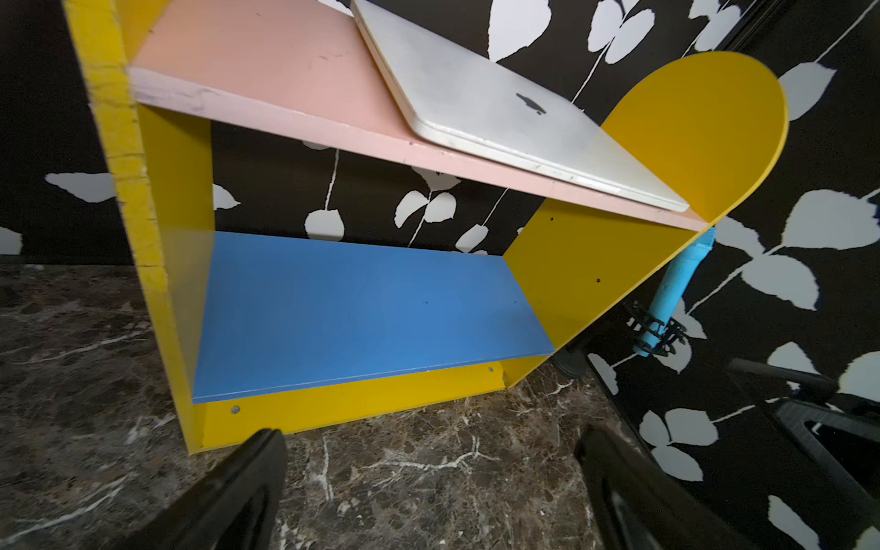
[request] alignment move for the laptop lid near (x=476, y=95)?
A. 3 cm left and 9 cm up
B. 3 cm right and 9 cm up
C. 3 cm right and 9 cm down
D. 3 cm left and 9 cm down
[reply] B
[request] What's the approach distance from the fingertips to the laptop lid near (x=476, y=95)?
A. 19 cm
B. 39 cm
C. 81 cm
D. 9 cm
[reply] A
